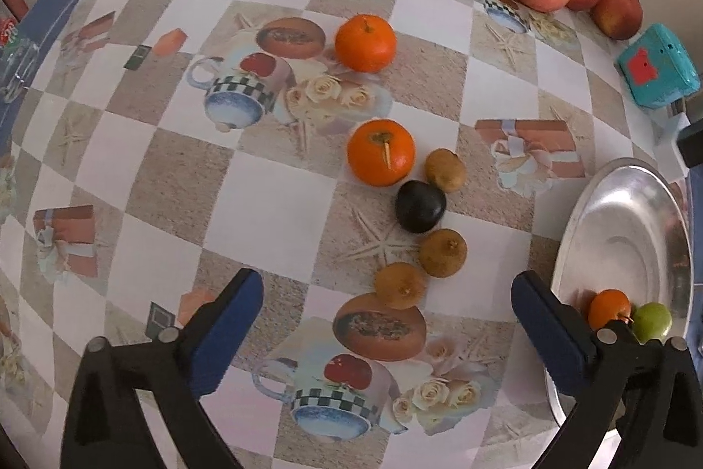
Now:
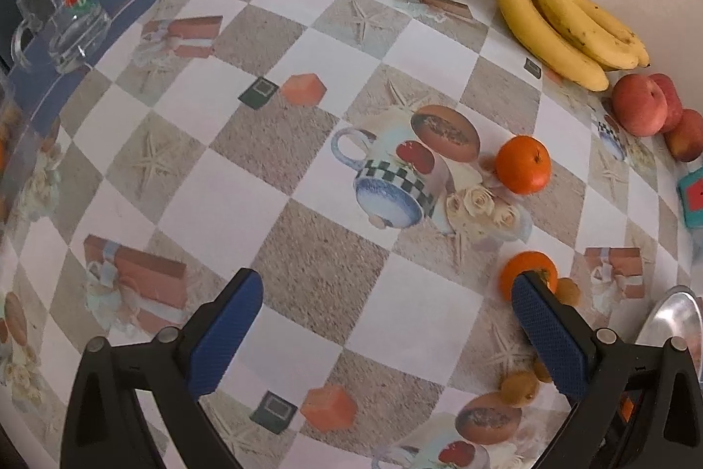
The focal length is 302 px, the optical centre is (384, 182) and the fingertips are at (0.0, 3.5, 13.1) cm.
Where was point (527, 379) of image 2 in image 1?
[397, 270]
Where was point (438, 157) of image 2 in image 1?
[280, 59]
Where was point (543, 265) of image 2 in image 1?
[385, 129]
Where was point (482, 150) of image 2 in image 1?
[327, 43]
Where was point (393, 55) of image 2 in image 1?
out of view
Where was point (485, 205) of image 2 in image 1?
[330, 91]
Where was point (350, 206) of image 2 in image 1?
[200, 120]
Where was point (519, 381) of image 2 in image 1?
[387, 273]
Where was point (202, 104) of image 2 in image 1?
[100, 81]
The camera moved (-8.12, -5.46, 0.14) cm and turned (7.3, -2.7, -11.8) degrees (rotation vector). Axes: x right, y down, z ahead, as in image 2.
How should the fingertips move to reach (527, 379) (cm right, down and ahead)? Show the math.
Same point in image 1: (397, 270)
Lens distortion: too large to triangulate
Depth by eye ≈ 13.5 cm
Right of the camera ≈ 8.4 cm
Down from the camera ≈ 11.6 cm
From the fingertips = (right, down, depth) - fingertips = (8.4, 11.6, 13.5) - (0.0, 3.5, 13.1) = (8.4, 8.1, 0.4) cm
Between the fingers? no
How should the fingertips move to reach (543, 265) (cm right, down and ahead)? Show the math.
Same point in image 1: (385, 129)
Lens distortion: too large to triangulate
Depth by eye ≈ 15.2 cm
Right of the camera ≈ 9.2 cm
Down from the camera ≈ 4.8 cm
From the fingertips = (right, down, depth) - fingertips = (9.2, 4.8, 15.2) - (0.0, 3.5, 13.1) = (9.2, 1.3, 2.1) cm
Between the fingers? no
